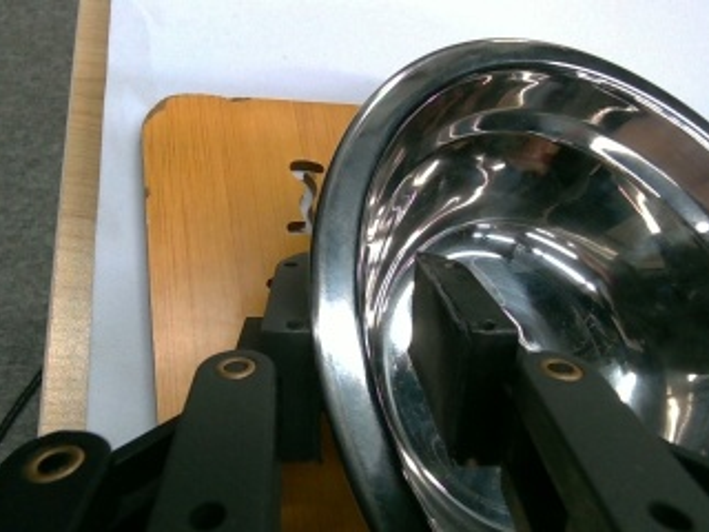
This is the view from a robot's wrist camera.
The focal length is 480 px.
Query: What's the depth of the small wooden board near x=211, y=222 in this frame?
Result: Around 12.1 centimetres
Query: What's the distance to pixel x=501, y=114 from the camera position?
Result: Around 13.0 centimetres
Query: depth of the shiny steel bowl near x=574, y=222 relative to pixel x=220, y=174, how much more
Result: Around 2.5 centimetres
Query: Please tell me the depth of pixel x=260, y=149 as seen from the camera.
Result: Around 13.4 centimetres
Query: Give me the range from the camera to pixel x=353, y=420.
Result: Around 6.9 centimetres
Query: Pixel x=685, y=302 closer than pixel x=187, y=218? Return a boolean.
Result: False
